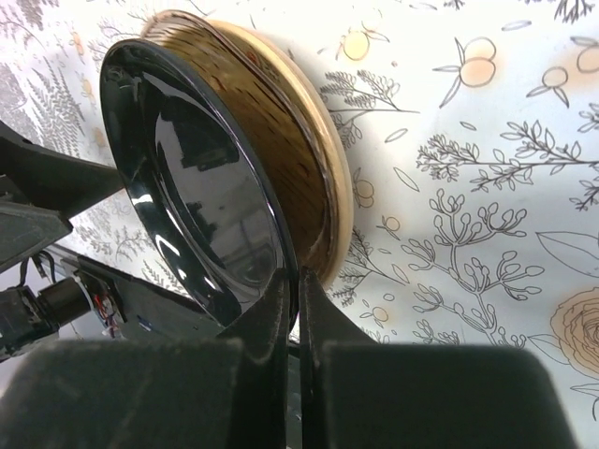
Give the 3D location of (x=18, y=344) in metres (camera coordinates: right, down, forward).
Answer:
(-0.357, 0.147, 0.461)

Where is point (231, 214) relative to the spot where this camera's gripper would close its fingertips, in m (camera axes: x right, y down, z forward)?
(-0.034, -0.026, 0.039)

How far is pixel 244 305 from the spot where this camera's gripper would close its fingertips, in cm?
6.3

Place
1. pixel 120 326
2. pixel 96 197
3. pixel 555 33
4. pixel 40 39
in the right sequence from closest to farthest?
1. pixel 555 33
2. pixel 96 197
3. pixel 40 39
4. pixel 120 326

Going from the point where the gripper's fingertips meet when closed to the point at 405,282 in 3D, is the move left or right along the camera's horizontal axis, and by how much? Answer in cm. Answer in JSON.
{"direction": "right", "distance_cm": 5.2}

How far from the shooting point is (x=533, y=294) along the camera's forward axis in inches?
5.46

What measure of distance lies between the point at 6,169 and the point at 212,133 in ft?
0.668

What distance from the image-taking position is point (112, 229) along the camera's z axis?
1.313ft

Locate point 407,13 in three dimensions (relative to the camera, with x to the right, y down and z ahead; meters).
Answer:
(0.038, -0.075, 0.127)

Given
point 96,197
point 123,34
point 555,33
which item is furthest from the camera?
point 96,197

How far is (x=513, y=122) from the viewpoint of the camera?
120mm

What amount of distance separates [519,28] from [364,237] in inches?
4.00

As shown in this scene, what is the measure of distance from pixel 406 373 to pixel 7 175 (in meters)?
0.333

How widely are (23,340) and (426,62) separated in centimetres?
55.7

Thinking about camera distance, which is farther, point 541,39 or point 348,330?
point 541,39

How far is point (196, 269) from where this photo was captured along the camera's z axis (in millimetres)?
223

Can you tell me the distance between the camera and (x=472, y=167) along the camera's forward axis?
0.134 metres

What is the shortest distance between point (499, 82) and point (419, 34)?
3.2cm

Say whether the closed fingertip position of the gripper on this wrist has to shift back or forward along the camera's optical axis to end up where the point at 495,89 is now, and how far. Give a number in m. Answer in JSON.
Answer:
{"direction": "back", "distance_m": 0.030}

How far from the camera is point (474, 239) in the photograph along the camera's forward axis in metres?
0.145

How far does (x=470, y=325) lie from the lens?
162mm

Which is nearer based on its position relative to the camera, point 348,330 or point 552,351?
point 348,330

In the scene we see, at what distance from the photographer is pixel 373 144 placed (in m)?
0.156

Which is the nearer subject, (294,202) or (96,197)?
(294,202)

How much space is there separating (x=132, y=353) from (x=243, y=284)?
0.551 feet

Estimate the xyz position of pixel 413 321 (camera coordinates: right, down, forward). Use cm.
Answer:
(5.6, 4.6, 18.2)

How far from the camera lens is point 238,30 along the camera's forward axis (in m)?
0.144
